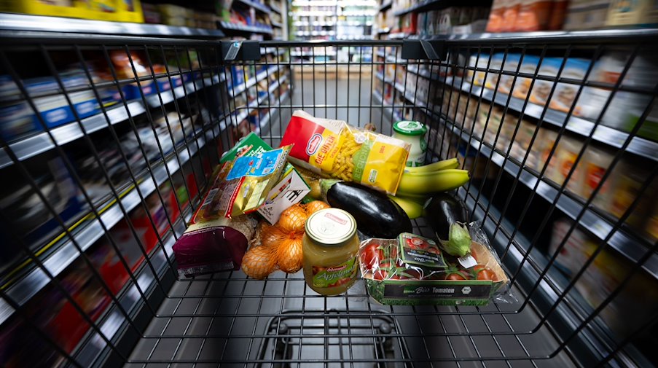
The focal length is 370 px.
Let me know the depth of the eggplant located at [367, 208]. 63.5 cm
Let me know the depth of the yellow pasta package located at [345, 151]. 71.7 cm
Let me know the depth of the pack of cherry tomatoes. 51.9 cm
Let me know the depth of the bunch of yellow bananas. 71.3 cm
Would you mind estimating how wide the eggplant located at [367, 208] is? 7.3 cm
